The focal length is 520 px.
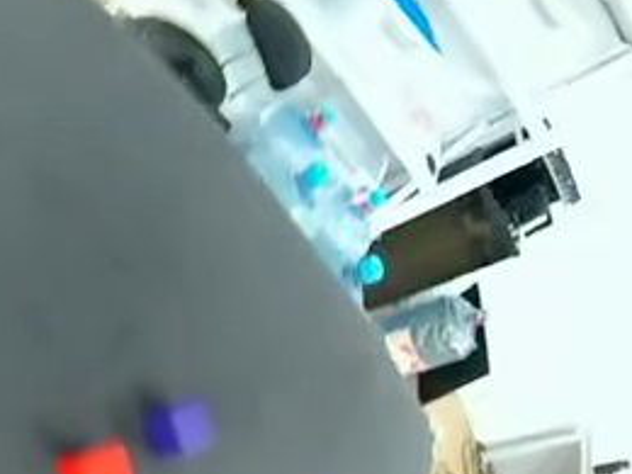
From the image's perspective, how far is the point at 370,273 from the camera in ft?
4.190

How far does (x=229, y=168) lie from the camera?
0.495 meters

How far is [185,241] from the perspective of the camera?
1.336 feet

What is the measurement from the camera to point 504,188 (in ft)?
6.241

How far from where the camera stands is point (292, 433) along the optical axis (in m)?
0.421

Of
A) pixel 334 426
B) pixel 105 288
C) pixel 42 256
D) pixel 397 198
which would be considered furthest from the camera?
pixel 397 198

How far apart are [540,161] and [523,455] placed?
1.645 m

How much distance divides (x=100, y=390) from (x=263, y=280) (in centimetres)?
20.3

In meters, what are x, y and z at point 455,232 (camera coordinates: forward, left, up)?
(1.820, -0.510, 0.033)

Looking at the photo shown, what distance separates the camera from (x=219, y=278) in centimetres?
42.2

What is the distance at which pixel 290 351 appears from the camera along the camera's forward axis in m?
0.459

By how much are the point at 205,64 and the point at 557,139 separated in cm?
100.5

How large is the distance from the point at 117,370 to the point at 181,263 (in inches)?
4.33

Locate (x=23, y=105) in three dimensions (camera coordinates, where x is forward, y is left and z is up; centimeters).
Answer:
(33.3, 20.9, 10.8)

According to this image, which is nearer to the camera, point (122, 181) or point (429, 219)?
point (122, 181)

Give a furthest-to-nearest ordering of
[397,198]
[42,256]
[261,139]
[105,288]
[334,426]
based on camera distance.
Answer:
1. [397,198]
2. [261,139]
3. [334,426]
4. [105,288]
5. [42,256]

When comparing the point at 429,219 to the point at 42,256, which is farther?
the point at 429,219

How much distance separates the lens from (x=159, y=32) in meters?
1.199

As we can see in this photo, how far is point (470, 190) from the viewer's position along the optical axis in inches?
68.19

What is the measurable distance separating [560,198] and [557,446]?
1.410 m

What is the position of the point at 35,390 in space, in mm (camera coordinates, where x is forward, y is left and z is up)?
(256, 161, -88)

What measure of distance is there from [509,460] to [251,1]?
8.498 feet

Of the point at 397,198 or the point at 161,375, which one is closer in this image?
the point at 161,375
